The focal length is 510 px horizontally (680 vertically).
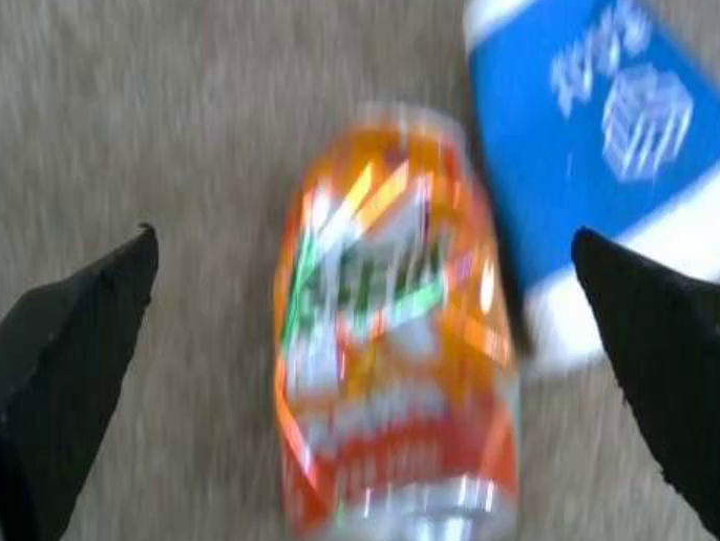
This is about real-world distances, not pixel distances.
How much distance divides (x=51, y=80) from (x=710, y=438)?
0.756 feet

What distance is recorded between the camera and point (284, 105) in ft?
0.758

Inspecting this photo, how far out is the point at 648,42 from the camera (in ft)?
0.709

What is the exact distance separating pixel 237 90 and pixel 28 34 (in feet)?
0.288

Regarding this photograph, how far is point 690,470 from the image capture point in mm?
94

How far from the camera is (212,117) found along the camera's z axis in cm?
21.8

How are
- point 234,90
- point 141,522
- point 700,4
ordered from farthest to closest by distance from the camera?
point 700,4, point 234,90, point 141,522

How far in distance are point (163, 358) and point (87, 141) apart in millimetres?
75

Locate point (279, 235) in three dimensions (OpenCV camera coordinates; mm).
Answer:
(-35, -11, 214)

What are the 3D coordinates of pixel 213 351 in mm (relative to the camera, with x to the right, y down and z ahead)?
(-57, 23, 193)

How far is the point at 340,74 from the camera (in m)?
0.245

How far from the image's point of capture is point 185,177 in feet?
0.682

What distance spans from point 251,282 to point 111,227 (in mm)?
56

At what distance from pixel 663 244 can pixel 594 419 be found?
0.073 meters

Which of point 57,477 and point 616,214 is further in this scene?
point 616,214

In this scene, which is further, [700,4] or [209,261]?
[700,4]

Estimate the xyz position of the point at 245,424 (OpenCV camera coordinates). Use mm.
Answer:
(-44, 43, 190)

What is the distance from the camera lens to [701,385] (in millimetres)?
91

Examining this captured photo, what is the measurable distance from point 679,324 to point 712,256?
12.4cm

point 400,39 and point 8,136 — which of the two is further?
point 400,39

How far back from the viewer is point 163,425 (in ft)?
0.594

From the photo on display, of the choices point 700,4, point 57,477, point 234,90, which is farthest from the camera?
point 700,4

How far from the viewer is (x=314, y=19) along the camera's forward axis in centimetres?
24.9
